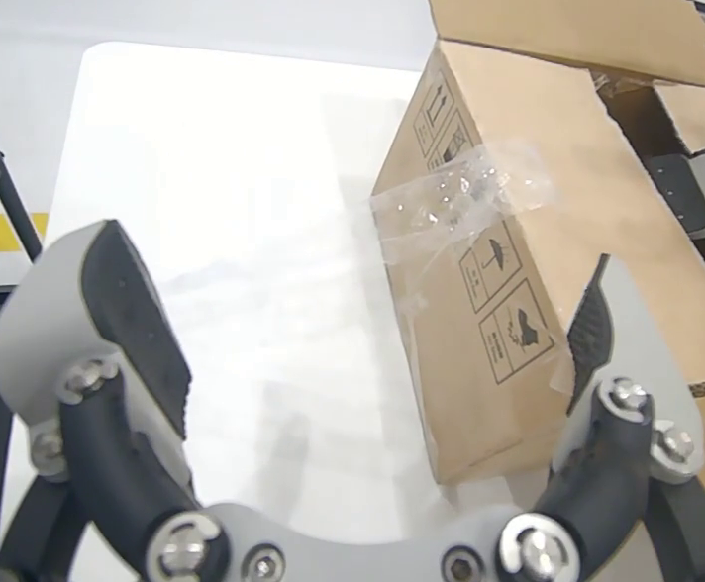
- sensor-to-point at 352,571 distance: 63 mm
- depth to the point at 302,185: 411 mm
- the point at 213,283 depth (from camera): 345 mm
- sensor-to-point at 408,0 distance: 1942 mm
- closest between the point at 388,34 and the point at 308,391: the point at 308,391
